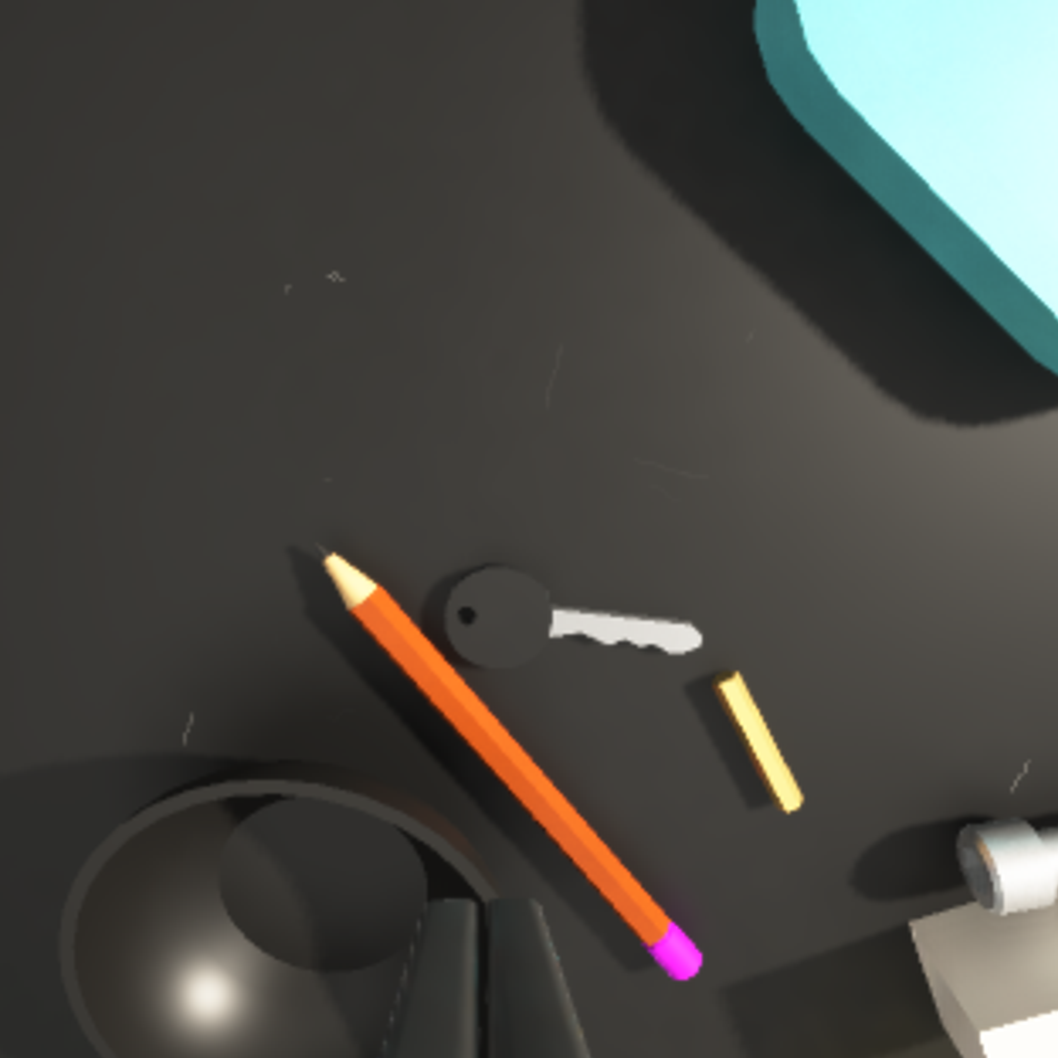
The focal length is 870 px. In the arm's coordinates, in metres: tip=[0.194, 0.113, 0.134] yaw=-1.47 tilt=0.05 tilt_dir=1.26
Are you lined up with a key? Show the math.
Key: pixel (530, 618)
Where the gripper would land: (496, 611)
Offset right in the picture ≈ 0.007 m
Offset up in the picture ≈ -0.002 m
Picture right, in the arm's axes = (cos(yaw), sin(yaw)) = (cos(-1.47), sin(-1.47)) = (0.101, -0.995)
Picture up, in the arm's axes = (-sin(yaw), cos(yaw)) = (0.995, 0.101)
Move = offset right × picture right + offset up × picture up = 0.007 × (0.101, -0.995) + (-0.002) × (0.995, 0.101) = (-0.001, -0.007) m
Target = tip + move = (0.194, 0.113) + (-0.001, -0.007) = (0.193, 0.106) m
Distance to move = √((-0.001)² + (-0.007)²) = 0.007 m
Lined up (within 0.02 m)? 0.007 < 0.02, so yes
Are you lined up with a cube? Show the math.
Cube: pixel (1049, 1015)
Where the gripper would land: (496, 611)
Offset right in the picture ≈ 0.108 m
Offset up in the picture ≈ -0.075 m
Picture right, in the arm's axes = (cos(yaw), sin(yaw)) = (cos(-1.47), sin(-1.47)) = (0.101, -0.995)
Picture up, in the arm's axes = (-sin(yaw), cos(yaw)) = (0.995, 0.101)
Move = offset right × picture right + offset up × picture up = 0.108 × (0.101, -0.995) + (-0.075) × (0.995, 0.101) = (-0.064, -0.115) m
Target = tip + move = (0.194, 0.113) + (-0.064, -0.115) = (0.130, -0.002) m
Distance to move = √((-0.064)² + (-0.115)²) = 0.132 m
Lined up (within 0.02 m)? 0.132 ≥ 0.02, so no
